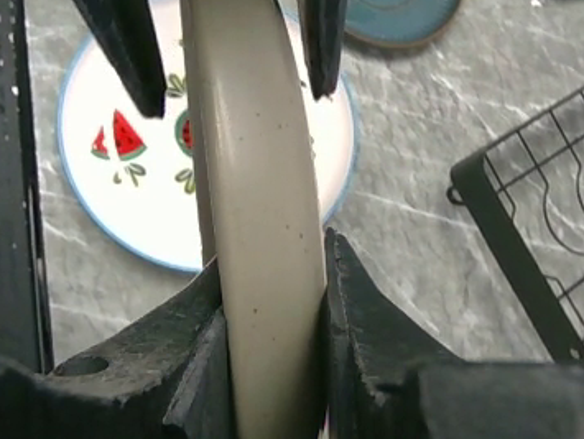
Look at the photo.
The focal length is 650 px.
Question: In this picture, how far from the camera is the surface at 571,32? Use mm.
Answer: ~547 mm

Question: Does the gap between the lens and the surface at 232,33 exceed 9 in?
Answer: no

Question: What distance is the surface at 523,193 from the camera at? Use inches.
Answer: ~20.0 in

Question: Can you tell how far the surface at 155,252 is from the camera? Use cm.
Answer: ~43.1 cm

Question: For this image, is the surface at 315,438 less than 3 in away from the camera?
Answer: no

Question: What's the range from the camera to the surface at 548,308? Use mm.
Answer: ~447 mm

